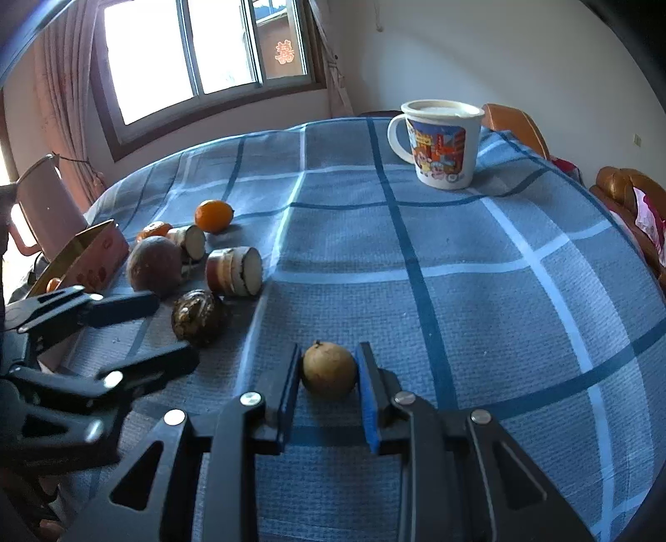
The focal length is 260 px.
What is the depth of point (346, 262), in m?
0.188
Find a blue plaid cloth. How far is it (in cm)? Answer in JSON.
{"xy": [458, 259], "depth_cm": 17.4}
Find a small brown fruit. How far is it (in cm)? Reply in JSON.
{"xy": [329, 369], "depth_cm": 10.1}
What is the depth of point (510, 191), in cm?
21.2
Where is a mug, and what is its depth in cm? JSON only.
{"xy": [441, 144], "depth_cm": 21.9}
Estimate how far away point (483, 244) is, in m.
0.182
